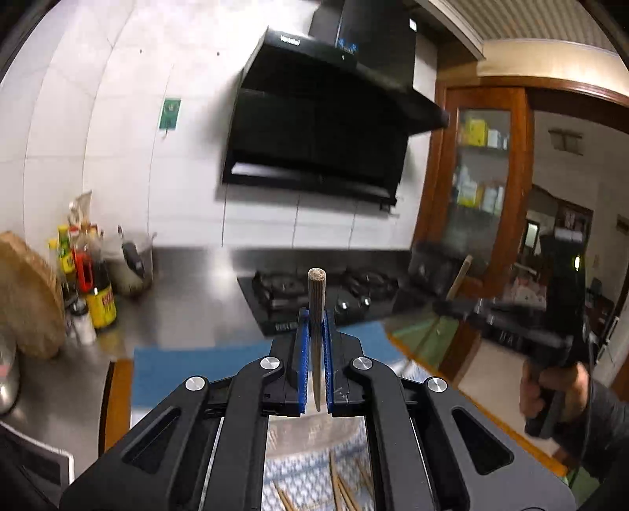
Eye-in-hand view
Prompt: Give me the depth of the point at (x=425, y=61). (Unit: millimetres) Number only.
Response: 1106

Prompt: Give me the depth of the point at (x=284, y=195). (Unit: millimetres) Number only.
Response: 1038

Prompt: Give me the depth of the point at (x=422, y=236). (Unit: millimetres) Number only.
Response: 1480

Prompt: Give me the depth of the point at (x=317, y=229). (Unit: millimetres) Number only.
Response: 1172

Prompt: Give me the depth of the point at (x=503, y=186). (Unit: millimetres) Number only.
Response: 1011

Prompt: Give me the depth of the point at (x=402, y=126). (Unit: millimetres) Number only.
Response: 1024

